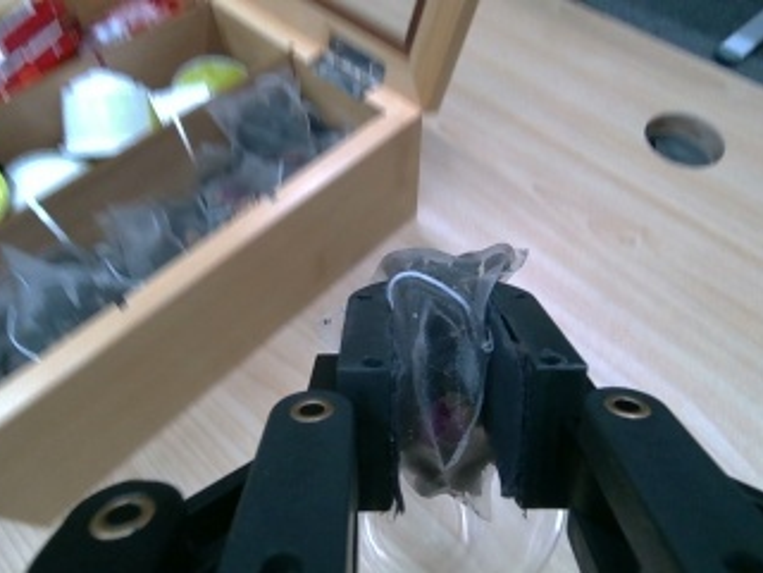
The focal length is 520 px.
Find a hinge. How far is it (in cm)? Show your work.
Location: (349, 68)
Edge pixels: (338, 87), (361, 51)
Span in pixels = sqrt((361 - 338)^2 + (87 - 51)^2) = 43 px
Physical span: about 2.1 cm
Distance from the camera = focal length * physical span / span in pixels = 520 * 2.1 / 43 = 25.4 cm
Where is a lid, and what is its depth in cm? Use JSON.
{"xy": [406, 32], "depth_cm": 23.7}
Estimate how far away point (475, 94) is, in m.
0.354
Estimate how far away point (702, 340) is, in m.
0.259
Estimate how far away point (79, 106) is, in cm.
24.3
